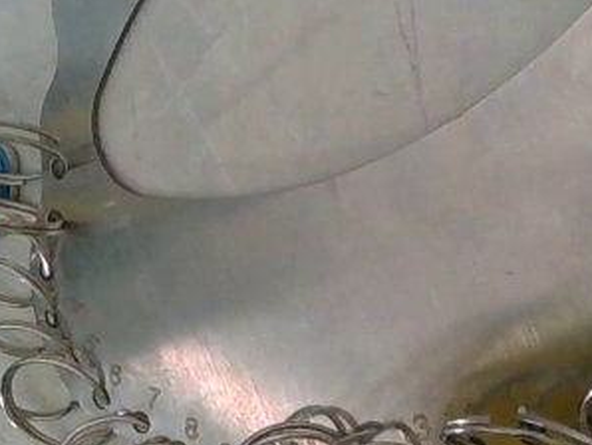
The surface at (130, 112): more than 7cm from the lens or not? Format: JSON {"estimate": true}
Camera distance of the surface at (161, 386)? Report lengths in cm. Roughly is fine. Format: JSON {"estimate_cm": 14}
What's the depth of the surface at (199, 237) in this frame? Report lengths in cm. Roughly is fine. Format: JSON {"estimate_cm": 14}
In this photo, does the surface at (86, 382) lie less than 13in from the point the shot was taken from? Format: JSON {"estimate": true}
